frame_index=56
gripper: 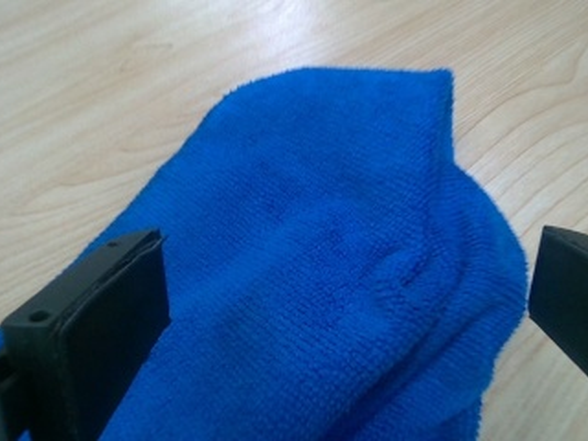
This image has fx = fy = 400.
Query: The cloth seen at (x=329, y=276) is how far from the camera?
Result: It's 12.5 cm away.
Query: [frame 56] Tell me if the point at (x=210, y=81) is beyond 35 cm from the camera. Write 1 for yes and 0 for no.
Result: 0
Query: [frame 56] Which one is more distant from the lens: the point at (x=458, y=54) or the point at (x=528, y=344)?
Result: The point at (x=458, y=54).
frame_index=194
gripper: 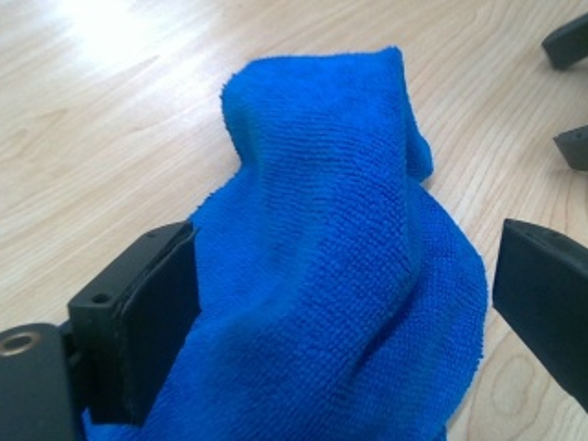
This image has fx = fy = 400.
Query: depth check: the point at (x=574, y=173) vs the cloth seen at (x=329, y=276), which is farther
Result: The point at (x=574, y=173) is further away.
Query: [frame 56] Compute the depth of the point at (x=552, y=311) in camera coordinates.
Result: I'd estimate 8.9 cm.
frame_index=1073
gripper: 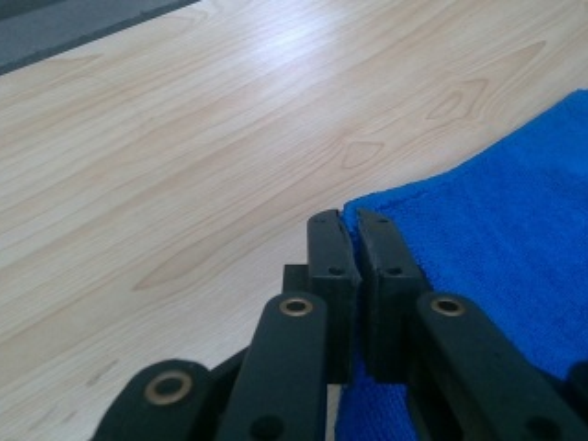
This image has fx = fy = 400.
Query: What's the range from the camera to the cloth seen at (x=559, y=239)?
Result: 20.3 cm from the camera.
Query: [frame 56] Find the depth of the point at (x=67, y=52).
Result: 22.7 cm from the camera.
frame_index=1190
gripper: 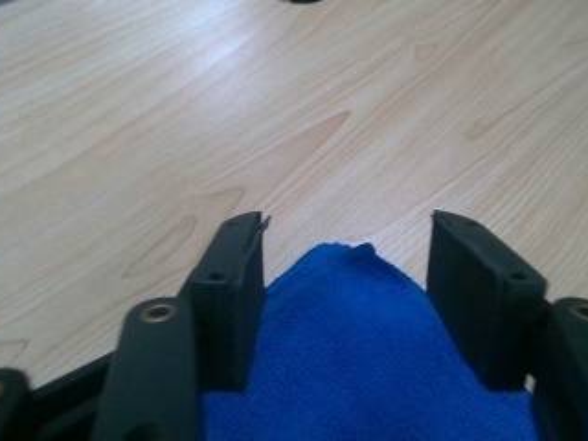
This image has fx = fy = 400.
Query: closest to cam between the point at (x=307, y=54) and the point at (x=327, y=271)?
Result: It's the point at (x=327, y=271).
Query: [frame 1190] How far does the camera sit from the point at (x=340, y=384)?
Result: Approximately 13.9 cm.
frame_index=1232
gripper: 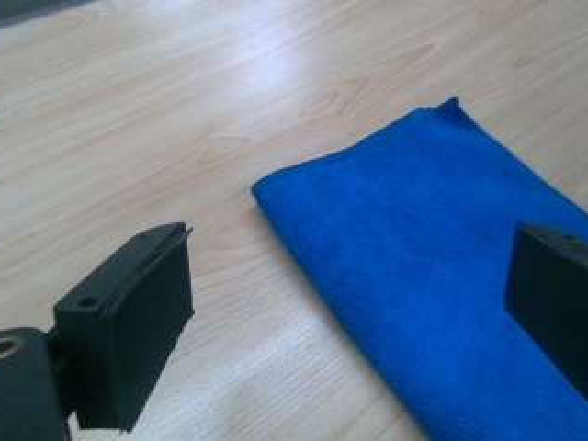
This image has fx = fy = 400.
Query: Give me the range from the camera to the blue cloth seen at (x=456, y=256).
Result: Around 20.1 cm.
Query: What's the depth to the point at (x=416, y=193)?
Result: It's roughly 22.1 cm from the lens.
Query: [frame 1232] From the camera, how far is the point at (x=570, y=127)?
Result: Somewhere near 26.0 cm.
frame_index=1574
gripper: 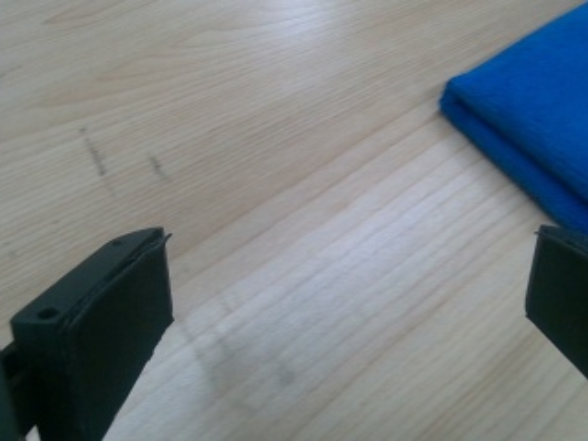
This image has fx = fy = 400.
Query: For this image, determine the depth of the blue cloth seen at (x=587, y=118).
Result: Close to 15.9 cm.
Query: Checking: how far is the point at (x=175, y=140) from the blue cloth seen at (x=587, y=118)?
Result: About 17.4 cm, straight-line.
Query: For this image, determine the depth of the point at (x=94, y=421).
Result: I'd estimate 6.6 cm.
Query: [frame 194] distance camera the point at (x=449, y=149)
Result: 21.6 cm or so.
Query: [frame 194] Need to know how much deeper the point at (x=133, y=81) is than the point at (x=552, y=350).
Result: The point at (x=133, y=81) is farther by 18.5 cm.
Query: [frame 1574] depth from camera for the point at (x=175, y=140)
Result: About 17.9 cm from the camera.
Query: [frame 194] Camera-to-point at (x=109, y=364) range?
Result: Estimated at 6.7 cm.
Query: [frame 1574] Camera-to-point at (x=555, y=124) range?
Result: Maybe 15.6 cm.
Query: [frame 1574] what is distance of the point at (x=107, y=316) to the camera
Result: The camera is 6.9 cm from the point at (x=107, y=316).
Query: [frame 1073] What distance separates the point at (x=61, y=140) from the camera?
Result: It's 23.2 cm away.
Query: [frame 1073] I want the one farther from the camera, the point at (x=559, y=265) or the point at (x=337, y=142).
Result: The more distant is the point at (x=337, y=142).
